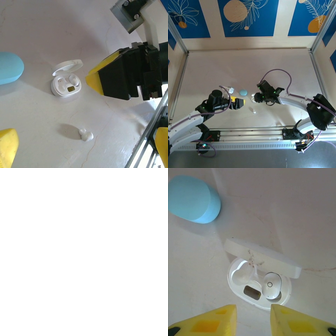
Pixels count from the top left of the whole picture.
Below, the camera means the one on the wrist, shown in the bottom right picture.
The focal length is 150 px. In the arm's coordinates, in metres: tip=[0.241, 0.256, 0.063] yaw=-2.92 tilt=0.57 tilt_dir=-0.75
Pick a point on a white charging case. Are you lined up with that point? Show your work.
White charging case: pixel (241, 294)
Going straight down, the gripper lands at: (266, 299)
Gap right in the picture ≈ -0.024 m
Gap up in the picture ≈ 0.001 m
Picture right, in the arm's axes = (cos(yaw), sin(yaw)) = (cos(-2.92), sin(-2.92)) = (-0.976, -0.220)
Picture up, in the arm's axes = (-sin(yaw), cos(yaw)) = (0.220, -0.976)
Move = gap right · picture right + gap up · picture up = -0.024 · (-0.976, -0.220) + 0.001 · (0.220, -0.976) = (0.024, 0.004) m
New position = tip + move = (0.241, 0.256) + (0.024, 0.004) = (0.265, 0.260) m
Distance to move = √(0.024² + 0.004²) = 0.024 m
Lined up (within 0.02 m)? 0.024 ≥ 0.02, so no
